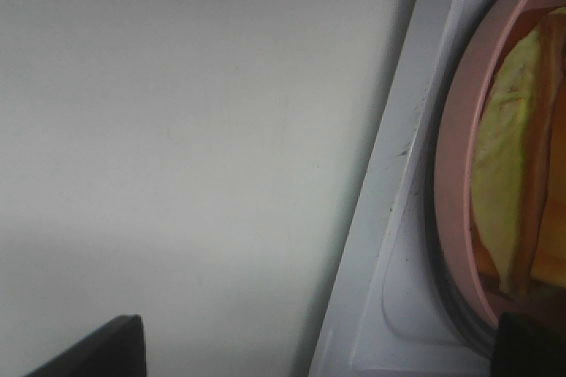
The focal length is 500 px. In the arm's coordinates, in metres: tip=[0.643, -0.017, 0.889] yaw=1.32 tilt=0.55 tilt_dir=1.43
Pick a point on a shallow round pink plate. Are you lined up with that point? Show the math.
Shallow round pink plate: pixel (470, 87)
Going straight down, the gripper lands at: (158, 209)
Error right in the picture ≈ 0.125 m
Error up in the picture ≈ 0.056 m
Picture right, in the arm's axes = (cos(yaw), sin(yaw)) = (cos(1.32), sin(1.32)) = (0.248, 0.969)
Picture up, in the arm's axes = (-sin(yaw), cos(yaw)) = (-0.969, 0.248)
Move = error right × picture right + error up × picture up = 0.125 × (0.248, 0.969) + 0.056 × (-0.969, 0.248) = (-0.023, 0.135) m
Target = tip + move = (0.643, -0.017) + (-0.023, 0.135) = (0.620, 0.118) m
Distance to move = √((-0.023)² + 0.135²) = 0.137 m
Lined up (within 0.02 m)? 0.137 ≥ 0.02, so no
